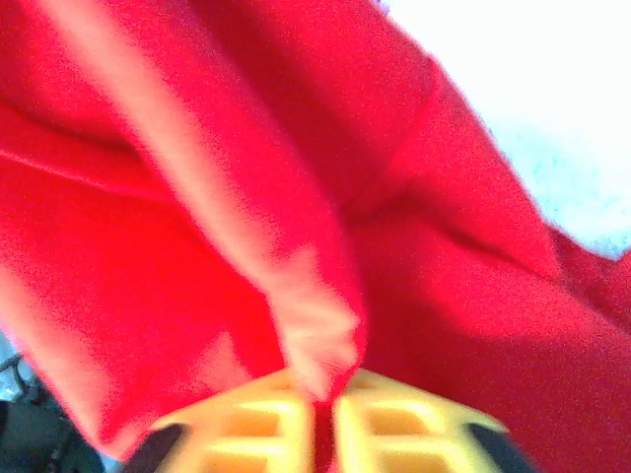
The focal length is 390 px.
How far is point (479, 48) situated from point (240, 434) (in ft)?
1.416

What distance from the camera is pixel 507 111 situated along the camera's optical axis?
1.091 ft

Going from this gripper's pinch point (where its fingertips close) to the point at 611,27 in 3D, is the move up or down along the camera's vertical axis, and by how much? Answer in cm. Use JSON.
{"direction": "up", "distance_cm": 21.8}

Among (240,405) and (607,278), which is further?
(607,278)

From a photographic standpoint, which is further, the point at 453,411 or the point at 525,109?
the point at 525,109

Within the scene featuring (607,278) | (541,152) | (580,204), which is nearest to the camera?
(607,278)

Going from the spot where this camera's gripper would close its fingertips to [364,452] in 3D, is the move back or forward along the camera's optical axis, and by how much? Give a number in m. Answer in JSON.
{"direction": "back", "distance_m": 0.038}

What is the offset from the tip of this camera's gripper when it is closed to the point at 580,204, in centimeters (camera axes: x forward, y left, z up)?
(17.1, -18.0, 5.9)

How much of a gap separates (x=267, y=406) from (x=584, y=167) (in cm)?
30.0

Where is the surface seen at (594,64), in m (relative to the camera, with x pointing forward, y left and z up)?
(0.317, -0.230, 0.146)

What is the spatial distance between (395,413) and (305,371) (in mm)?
19

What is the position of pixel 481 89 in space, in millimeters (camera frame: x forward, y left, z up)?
(359, -154, 142)

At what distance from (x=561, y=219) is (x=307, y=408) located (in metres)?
0.264

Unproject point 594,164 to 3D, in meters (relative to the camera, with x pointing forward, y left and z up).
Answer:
(0.274, -0.199, 0.055)

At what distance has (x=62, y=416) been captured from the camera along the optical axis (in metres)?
0.369

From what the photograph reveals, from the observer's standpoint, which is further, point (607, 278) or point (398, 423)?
point (607, 278)

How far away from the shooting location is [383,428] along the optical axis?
72 millimetres

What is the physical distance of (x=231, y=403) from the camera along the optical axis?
7.1 centimetres

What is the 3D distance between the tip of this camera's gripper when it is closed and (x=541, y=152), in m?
0.287

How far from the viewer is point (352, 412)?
67 mm

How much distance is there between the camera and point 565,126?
11.79 inches

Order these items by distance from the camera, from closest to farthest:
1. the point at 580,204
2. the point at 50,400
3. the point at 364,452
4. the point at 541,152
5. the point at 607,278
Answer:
the point at 364,452 < the point at 607,278 < the point at 580,204 < the point at 541,152 < the point at 50,400

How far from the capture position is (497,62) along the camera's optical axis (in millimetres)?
367

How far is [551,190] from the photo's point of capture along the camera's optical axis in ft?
0.913

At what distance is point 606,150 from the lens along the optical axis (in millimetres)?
275

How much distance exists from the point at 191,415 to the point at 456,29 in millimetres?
474

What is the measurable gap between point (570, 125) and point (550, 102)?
0.031 metres
